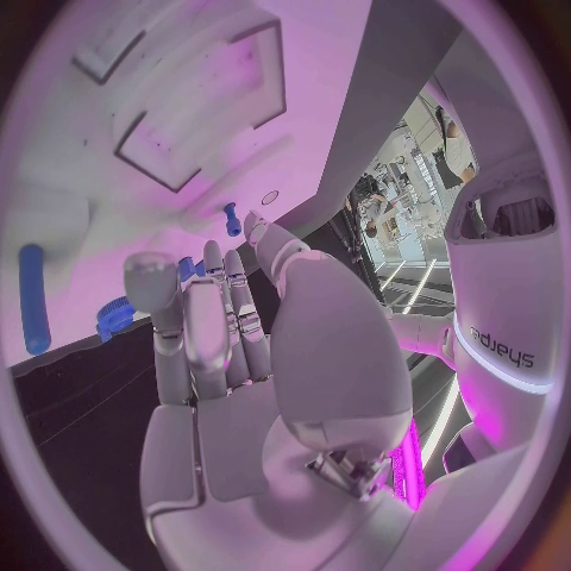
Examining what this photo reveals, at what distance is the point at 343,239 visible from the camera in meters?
0.687

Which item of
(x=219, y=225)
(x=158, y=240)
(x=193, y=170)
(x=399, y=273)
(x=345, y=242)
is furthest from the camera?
(x=399, y=273)

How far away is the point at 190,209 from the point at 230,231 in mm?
36

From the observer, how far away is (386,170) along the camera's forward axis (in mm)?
2348

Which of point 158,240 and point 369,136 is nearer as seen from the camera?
point 158,240

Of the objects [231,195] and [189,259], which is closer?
[231,195]

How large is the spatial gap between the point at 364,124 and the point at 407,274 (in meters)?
4.726

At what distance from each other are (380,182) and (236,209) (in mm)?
3358

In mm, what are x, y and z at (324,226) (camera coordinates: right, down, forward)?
(205, -215, 702)

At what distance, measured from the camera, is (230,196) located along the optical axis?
127 mm

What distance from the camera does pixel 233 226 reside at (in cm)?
12.9

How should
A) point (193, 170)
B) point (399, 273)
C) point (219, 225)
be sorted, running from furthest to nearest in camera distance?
point (399, 273) → point (219, 225) → point (193, 170)

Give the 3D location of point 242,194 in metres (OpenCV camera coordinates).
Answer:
(-0.034, -0.066, 0.134)

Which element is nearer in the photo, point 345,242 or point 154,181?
point 154,181

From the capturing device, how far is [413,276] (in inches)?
130.14

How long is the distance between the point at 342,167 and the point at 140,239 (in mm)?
266

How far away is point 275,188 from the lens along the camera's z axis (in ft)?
0.538

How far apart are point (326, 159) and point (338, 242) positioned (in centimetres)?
57.0

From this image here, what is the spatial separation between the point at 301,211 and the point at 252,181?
0.652 ft

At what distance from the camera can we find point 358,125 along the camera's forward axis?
0.129 m

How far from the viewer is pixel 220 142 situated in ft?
0.198

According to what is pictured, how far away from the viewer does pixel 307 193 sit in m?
0.236

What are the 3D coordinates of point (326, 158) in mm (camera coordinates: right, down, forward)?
(57, -122, 166)
